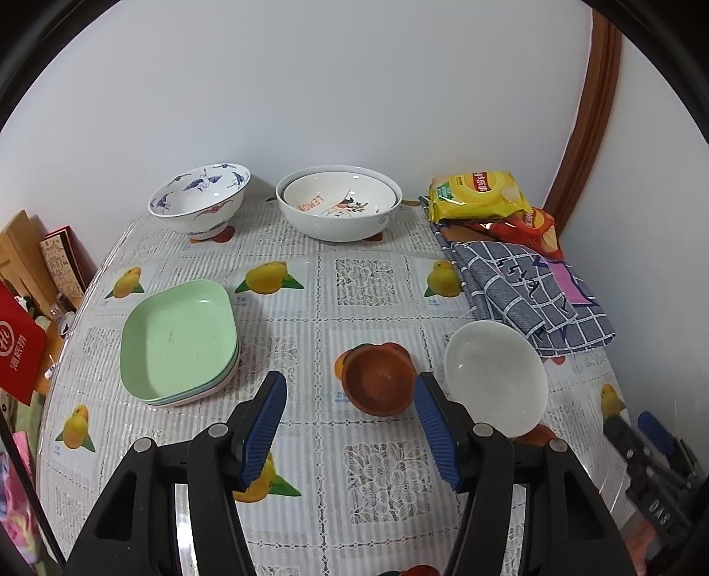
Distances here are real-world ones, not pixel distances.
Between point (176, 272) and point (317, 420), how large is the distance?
299 mm

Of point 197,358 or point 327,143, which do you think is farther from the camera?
point 327,143

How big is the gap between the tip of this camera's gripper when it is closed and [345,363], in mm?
123

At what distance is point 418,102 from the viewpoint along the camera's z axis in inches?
14.73

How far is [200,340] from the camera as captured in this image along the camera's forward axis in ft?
0.880

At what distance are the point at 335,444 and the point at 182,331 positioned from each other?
20.9 cm

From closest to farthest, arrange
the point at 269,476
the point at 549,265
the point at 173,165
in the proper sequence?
1. the point at 269,476
2. the point at 549,265
3. the point at 173,165

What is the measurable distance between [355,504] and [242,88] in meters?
0.591

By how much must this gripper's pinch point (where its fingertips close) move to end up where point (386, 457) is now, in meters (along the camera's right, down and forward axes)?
(0.034, 0.102, 0.095)

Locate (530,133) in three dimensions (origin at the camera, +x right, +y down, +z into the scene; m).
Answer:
(0.386, -0.376, 0.399)

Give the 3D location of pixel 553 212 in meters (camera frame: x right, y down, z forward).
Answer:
(0.506, -0.242, 0.511)

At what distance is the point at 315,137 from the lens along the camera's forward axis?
16.44 inches

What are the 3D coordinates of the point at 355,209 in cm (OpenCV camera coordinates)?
(0.9, -17.2, 45.2)

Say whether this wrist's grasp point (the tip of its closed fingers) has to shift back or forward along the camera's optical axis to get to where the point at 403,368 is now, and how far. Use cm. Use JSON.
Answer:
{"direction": "forward", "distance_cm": 13.1}

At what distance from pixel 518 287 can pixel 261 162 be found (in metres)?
0.485

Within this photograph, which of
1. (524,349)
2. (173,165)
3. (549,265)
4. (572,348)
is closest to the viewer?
(524,349)

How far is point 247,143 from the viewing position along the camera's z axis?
40.7 centimetres

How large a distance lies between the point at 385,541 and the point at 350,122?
58.0 cm

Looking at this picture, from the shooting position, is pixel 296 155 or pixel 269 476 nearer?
pixel 269 476

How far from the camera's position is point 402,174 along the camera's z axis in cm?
48.7

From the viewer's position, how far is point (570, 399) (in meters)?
0.263

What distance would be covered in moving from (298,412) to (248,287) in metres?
0.172

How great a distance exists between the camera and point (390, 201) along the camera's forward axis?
411 millimetres

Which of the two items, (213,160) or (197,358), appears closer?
(197,358)

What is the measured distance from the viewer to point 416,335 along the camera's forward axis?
12.32 inches

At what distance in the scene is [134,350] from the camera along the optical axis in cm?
23.6

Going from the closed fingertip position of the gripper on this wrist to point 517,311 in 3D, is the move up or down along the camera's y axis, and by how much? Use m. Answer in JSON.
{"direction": "up", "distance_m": 0.032}
